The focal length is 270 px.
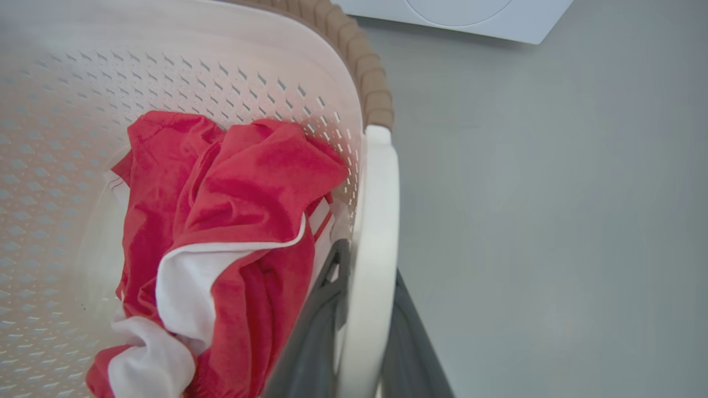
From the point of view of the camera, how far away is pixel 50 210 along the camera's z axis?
19.9cm
